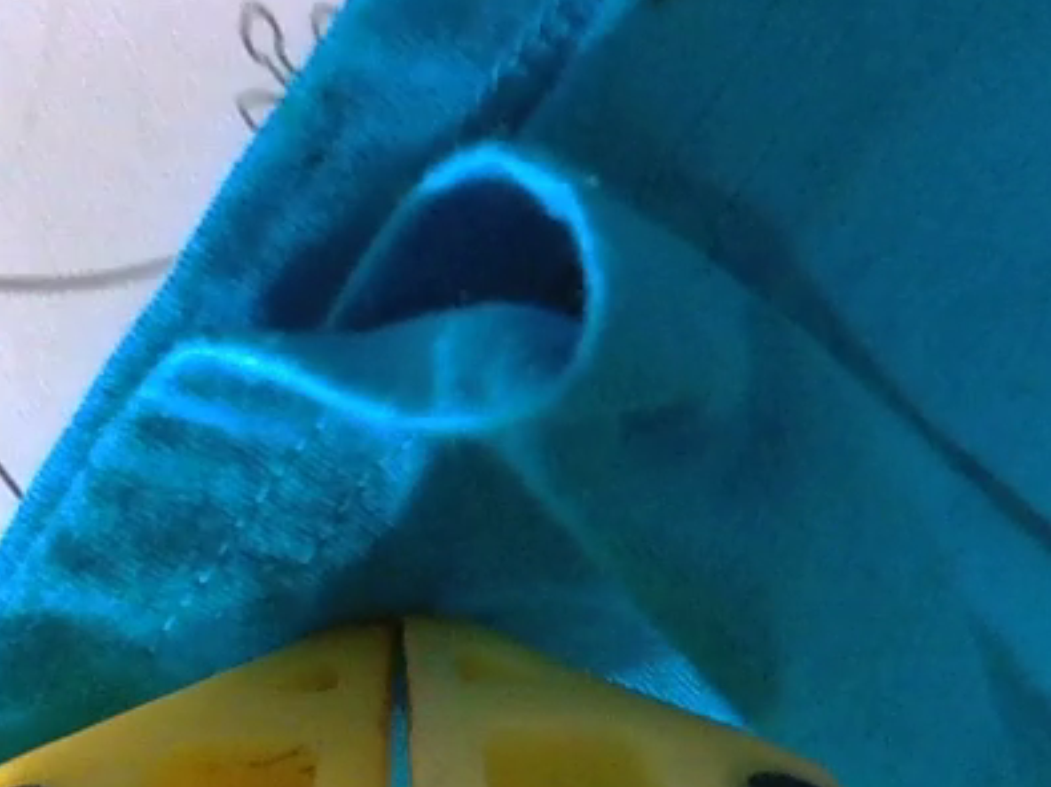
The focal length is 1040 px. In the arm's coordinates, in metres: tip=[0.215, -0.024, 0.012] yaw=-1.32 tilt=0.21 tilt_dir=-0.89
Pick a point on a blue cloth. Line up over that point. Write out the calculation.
Blue cloth: at (698, 301)
Going straight down, the gripper lands at: (398, 667)
Gap right in the picture ≈ 0.022 m
Gap up in the picture ≈ 0.037 m
Picture right, in the arm's axes = (cos(yaw), sin(yaw)) = (cos(-1.32), sin(-1.32)) = (0.248, -0.969)
Picture up, in the arm's axes = (-sin(yaw), cos(yaw)) = (0.969, 0.248)
Move = gap right · picture right + gap up · picture up = 0.022 · (0.248, -0.969) + 0.037 · (0.969, 0.248) = (0.041, -0.012) m
Target = tip + move = (0.215, -0.024) + (0.041, -0.012) = (0.256, -0.036) m
Distance to move = √(0.041² + (-0.012)²) = 0.043 m
Already lined up (within 0.02 m)? 0.043 ≥ 0.02, so no
